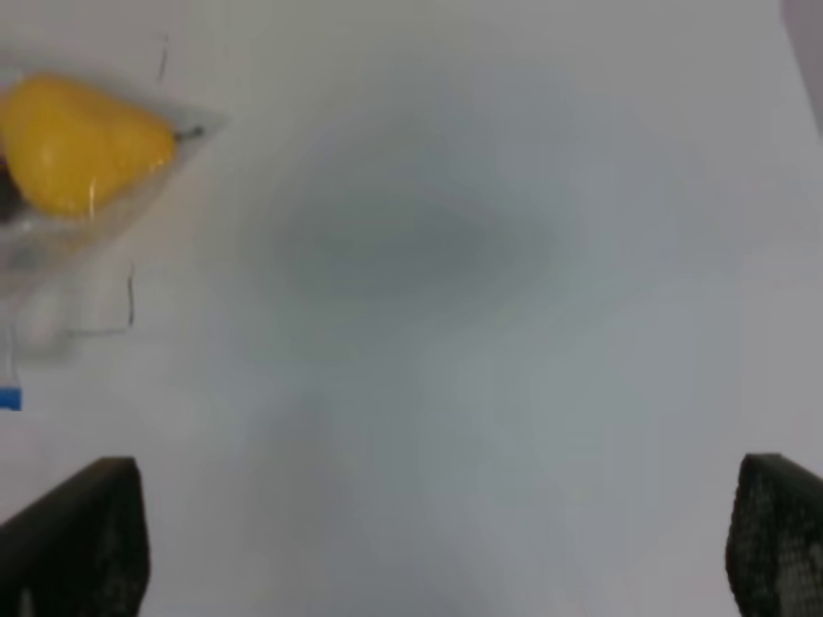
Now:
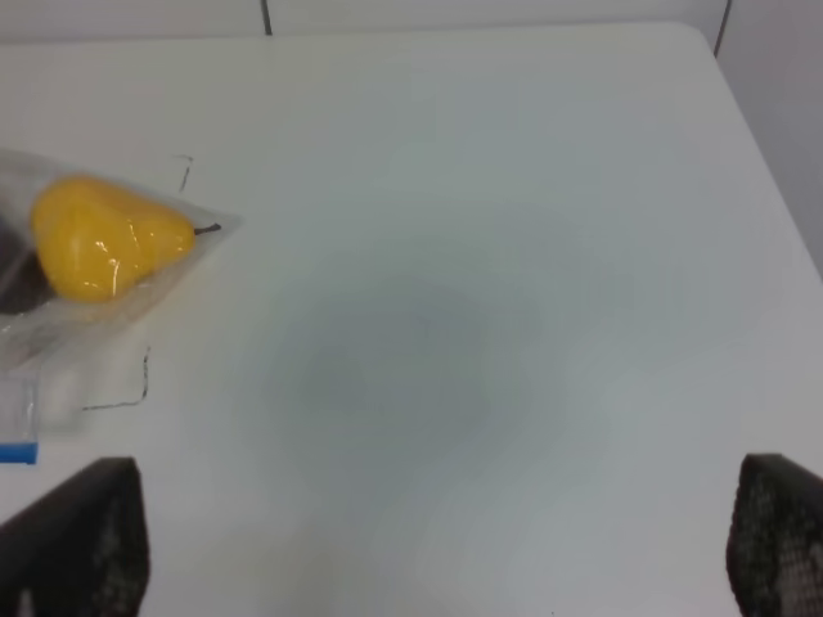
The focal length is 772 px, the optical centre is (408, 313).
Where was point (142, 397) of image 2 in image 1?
[128, 324]
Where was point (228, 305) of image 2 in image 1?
[214, 221]
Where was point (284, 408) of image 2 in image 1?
[276, 340]
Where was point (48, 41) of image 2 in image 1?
out of view
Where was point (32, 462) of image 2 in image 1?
[17, 408]
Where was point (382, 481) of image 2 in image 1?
[376, 421]
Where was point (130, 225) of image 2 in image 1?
[105, 135]
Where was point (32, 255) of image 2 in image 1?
[2, 163]
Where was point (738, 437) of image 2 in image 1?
[739, 383]
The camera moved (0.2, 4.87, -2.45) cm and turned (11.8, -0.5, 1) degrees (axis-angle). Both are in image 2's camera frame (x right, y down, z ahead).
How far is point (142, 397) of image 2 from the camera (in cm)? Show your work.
In image 1: (128, 324)
Lens distortion: small
With the camera's turn undone = (128, 324) rotated by (-11.8, 0.5, -1) degrees = (130, 491)
Parallax in y = 491 − 397 = 94 px
Pixels from centre = 491 − 313 = 178 px
Depth = (focal length × move down − pixels from centre × move ahead) / parallax = (772 × 4.87 − 178 × (-2.45)) / 94 = (3759.64 − (-436.1)) / 94 = 4195.74 / 94 = 44.6 cm
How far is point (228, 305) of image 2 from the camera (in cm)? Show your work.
In image 1: (214, 221)
Lens distortion: small
With the camera's turn undone = (214, 221) rotated by (-11.8, 0.5, -1) degrees = (222, 384)
Parallax in y = 384 − 305 = 79 px
Pixels from centre = 384 − 313 = 71 px
Depth = (focal length × move down − pixels from centre × move ahead) / parallax = (772 × 4.87 − 71 × (-2.45)) / 79 = (3759.64 − (-173.95)) / 79 = 3933.59 / 79 = 49.8 cm
